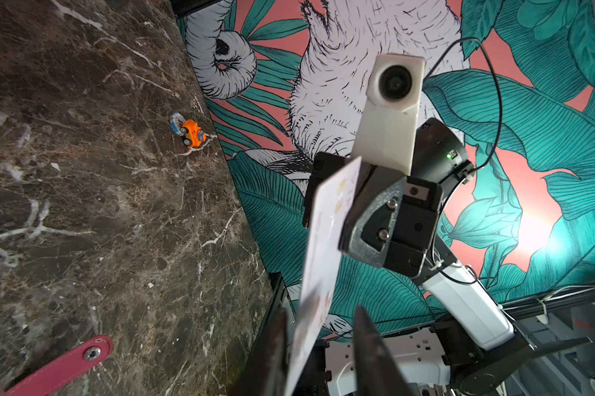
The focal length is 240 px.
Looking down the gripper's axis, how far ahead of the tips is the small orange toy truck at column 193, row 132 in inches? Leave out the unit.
14.6
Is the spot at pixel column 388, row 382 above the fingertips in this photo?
no
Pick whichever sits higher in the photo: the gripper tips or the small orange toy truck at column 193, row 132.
the small orange toy truck at column 193, row 132
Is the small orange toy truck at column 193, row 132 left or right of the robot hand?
left
